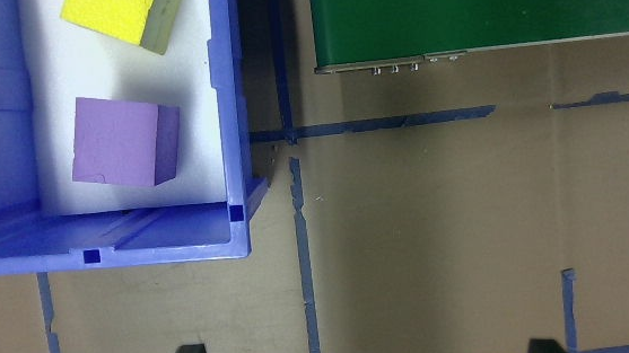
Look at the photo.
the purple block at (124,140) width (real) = 0.076 m.
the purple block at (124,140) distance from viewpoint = 0.373 m.
